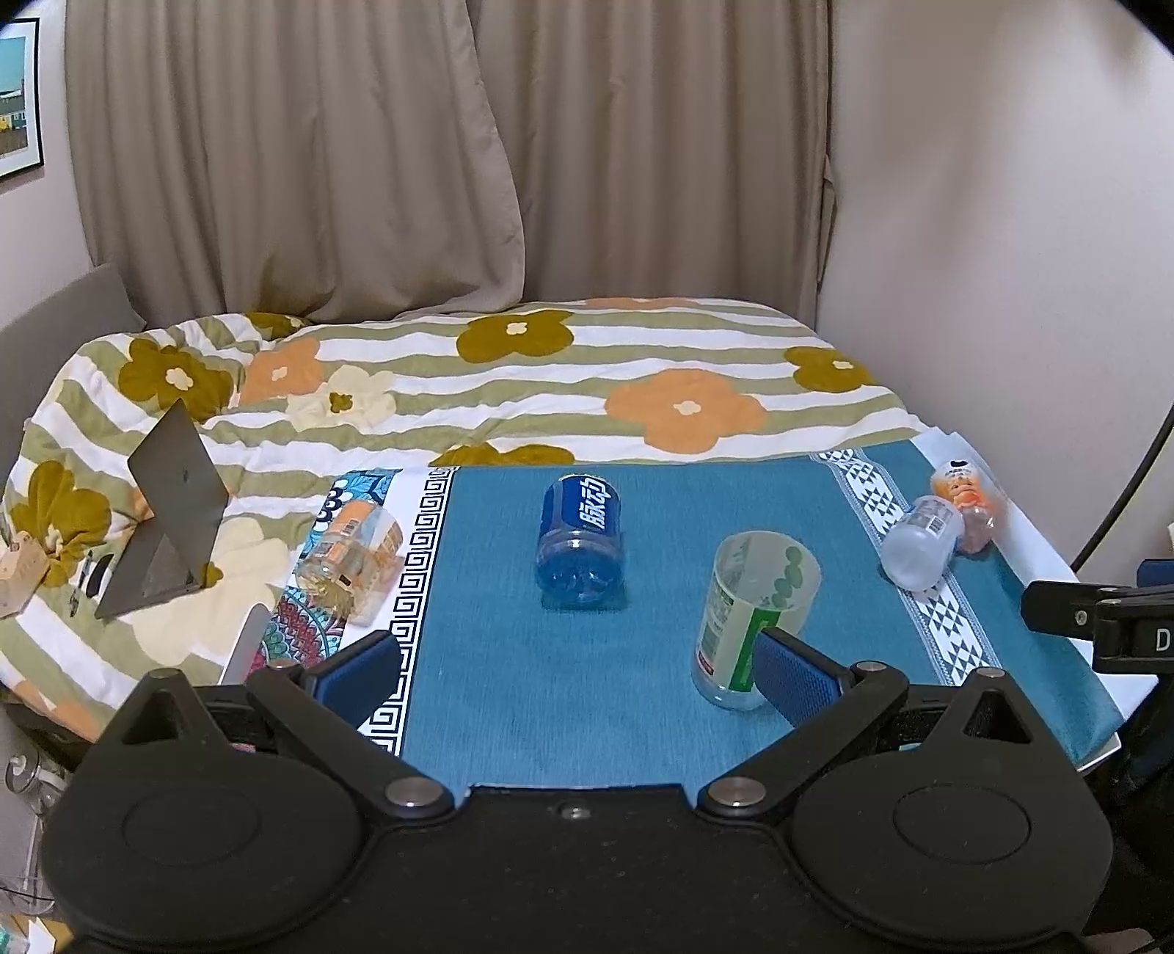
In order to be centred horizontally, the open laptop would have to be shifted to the right.
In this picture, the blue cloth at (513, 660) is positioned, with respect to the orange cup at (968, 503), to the left.
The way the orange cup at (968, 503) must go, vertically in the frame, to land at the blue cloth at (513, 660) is down.
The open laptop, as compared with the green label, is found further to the left in the image.
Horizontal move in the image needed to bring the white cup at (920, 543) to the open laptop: left.
